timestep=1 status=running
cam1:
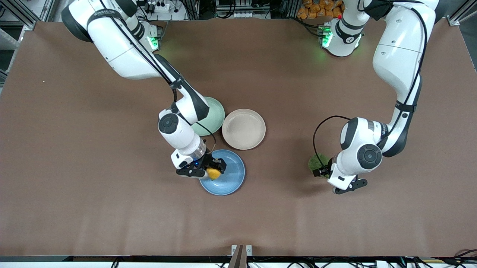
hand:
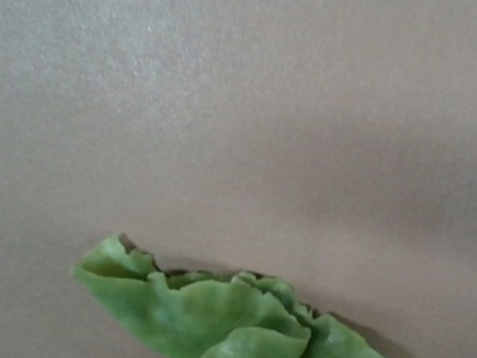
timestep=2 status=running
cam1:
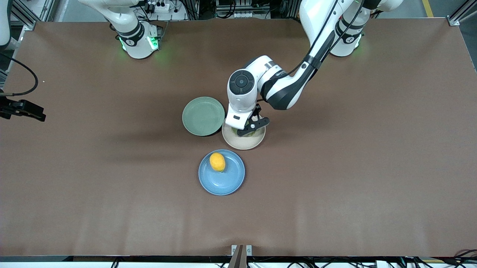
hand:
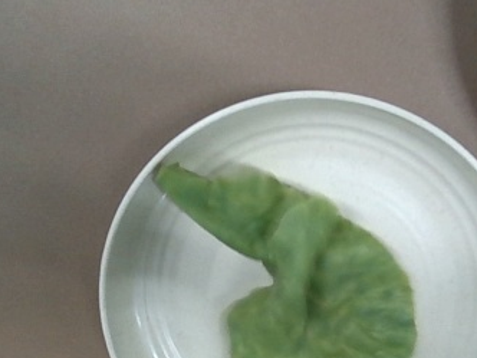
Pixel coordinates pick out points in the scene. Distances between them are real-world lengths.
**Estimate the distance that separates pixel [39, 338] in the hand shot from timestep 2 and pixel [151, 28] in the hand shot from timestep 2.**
6.7 inches

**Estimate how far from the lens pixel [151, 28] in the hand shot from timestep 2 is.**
10.6 inches

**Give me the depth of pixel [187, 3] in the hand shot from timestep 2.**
10.4 inches

